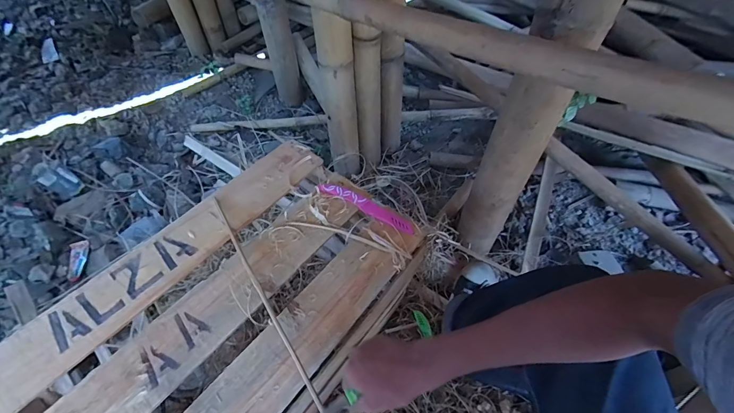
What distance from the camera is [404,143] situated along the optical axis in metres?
1.263

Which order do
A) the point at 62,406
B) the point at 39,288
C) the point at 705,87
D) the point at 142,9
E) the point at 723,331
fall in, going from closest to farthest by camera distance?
the point at 723,331, the point at 705,87, the point at 62,406, the point at 39,288, the point at 142,9

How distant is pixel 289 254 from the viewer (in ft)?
1.882

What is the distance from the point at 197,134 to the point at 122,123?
26.1cm

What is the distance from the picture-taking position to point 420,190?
1.087m

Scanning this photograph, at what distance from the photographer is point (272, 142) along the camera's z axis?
127.7cm

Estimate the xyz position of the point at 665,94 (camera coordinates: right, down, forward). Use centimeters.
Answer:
(29.0, -10.9, 34.8)

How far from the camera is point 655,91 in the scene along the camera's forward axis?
0.352 meters

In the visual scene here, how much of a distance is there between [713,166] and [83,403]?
1.391 metres

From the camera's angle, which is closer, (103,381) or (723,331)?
(723,331)

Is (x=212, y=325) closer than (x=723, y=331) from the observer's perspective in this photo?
No

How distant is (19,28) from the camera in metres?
1.579

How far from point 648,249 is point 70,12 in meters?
2.451

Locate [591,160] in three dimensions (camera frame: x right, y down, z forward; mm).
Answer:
(796, -165, 1269)

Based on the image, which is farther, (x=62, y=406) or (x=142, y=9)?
(x=142, y=9)

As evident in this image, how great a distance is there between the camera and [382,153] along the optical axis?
119.6cm

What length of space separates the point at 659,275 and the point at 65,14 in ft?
7.514

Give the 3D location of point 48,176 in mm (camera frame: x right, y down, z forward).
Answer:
(-1004, -94, 1126)

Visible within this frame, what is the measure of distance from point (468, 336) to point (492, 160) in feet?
1.310

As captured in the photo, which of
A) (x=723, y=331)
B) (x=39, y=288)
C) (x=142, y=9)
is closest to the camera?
(x=723, y=331)

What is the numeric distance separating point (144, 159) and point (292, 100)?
55.7 cm

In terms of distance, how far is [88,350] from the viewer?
478 mm

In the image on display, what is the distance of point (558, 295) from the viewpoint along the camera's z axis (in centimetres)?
37.8
